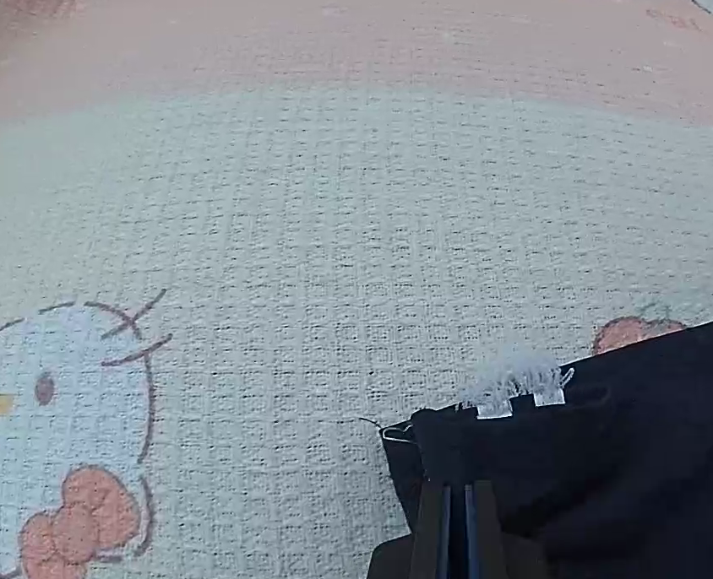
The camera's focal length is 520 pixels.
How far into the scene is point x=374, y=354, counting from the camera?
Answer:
20.4 centimeters
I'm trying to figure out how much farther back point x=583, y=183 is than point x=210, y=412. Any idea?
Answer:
5.6 centimeters
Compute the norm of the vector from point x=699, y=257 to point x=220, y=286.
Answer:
23.5 centimeters
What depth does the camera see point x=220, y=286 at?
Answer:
22.1 centimeters
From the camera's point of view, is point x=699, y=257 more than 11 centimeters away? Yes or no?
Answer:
yes
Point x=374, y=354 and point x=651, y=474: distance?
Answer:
11.3 centimeters
